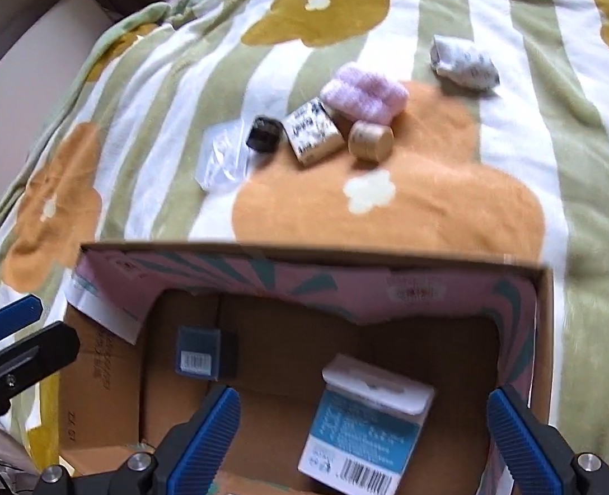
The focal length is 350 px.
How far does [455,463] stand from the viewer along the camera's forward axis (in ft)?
0.533

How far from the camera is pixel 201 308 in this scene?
278mm

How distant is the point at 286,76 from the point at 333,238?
0.238 meters

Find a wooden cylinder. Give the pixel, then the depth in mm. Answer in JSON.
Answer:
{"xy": [372, 140], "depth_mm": 276}

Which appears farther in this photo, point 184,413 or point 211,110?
point 211,110

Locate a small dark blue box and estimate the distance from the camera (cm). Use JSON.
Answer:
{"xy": [198, 353], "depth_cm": 23.1}

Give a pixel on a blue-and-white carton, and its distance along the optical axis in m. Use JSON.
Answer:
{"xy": [366, 437], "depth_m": 0.174}

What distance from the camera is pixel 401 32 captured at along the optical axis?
0.362 metres

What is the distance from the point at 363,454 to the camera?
17.1 cm

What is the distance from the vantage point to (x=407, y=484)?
0.168 m

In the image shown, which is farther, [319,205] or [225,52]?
[225,52]

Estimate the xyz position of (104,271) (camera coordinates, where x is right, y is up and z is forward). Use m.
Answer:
(-0.163, -0.013, 0.244)

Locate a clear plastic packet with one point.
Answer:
(221,160)

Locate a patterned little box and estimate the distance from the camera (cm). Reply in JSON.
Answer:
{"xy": [314, 132], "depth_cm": 31.2}

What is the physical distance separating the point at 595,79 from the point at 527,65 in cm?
8.2

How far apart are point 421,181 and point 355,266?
0.140 m

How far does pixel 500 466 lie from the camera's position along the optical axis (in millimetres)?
117

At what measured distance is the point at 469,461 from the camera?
160mm

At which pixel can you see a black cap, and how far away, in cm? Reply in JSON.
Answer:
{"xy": [266, 133], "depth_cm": 34.3}

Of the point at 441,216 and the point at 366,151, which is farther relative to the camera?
the point at 366,151

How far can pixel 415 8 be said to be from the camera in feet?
1.232

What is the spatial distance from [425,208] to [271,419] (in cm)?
18.9

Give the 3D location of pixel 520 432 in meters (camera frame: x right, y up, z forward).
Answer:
(0.057, -0.049, 0.070)
